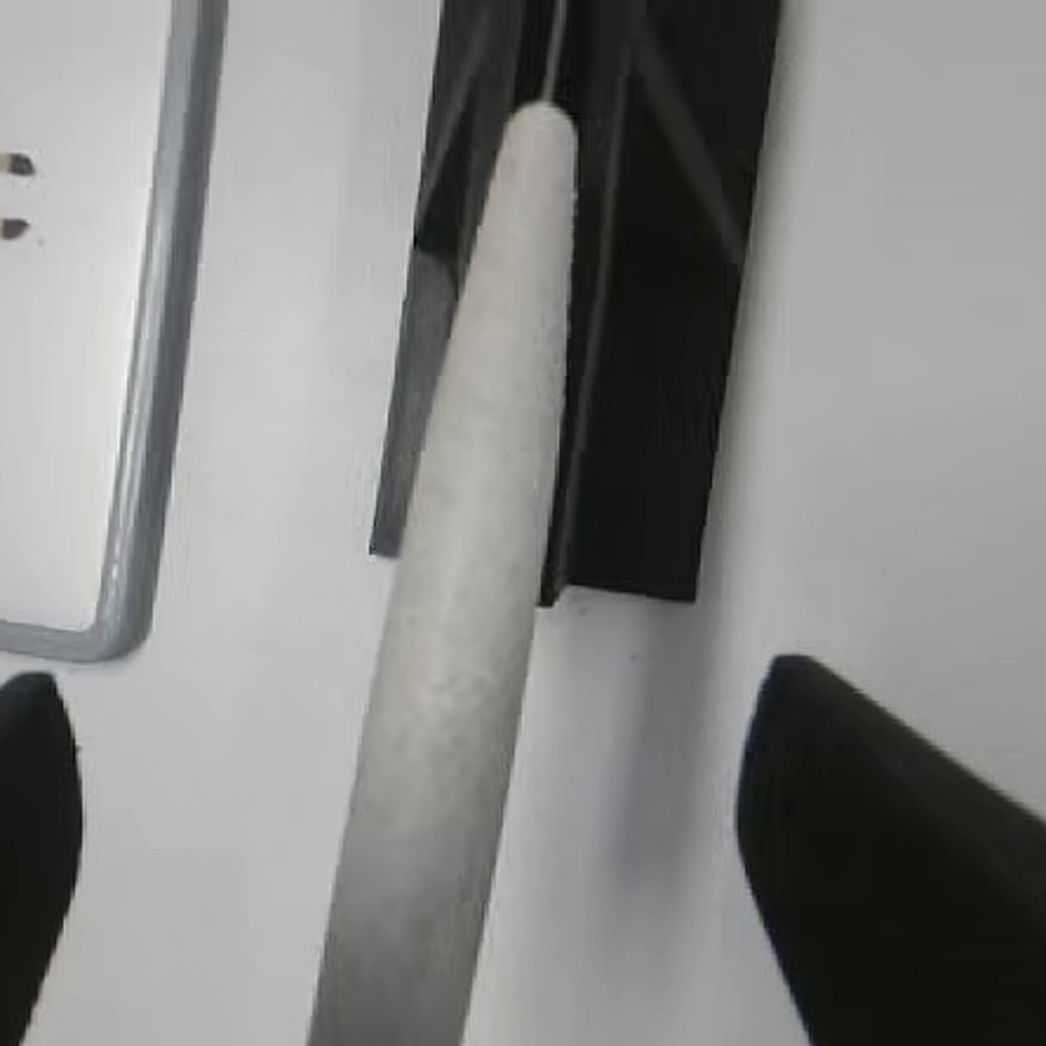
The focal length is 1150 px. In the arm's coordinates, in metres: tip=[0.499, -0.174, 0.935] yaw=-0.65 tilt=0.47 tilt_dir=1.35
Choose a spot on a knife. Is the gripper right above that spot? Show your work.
Knife: pixel (457, 635)
Going straight down, the gripper lands at: (432, 741)
Error right in the picture ≈ 0.002 m
Error up in the picture ≈ 0.012 m
Picture right, in the arm's axes = (cos(yaw), sin(yaw)) = (cos(-0.65), sin(-0.65)) = (0.796, -0.605)
Picture up, in the arm's axes = (-sin(yaw), cos(yaw)) = (0.605, 0.796)
Move = error right · picture right + error up · picture up = 0.002 · (0.796, -0.605) + 0.012 · (0.605, 0.796) = (0.009, 0.008) m
New position = tip + move = (0.499, -0.174) + (0.009, 0.008) = (0.508, -0.166) m
Distance to move = √(0.009² + 0.008²) = 0.012 m
Lined up (within 0.02 m)? 0.012 < 0.02, so yes
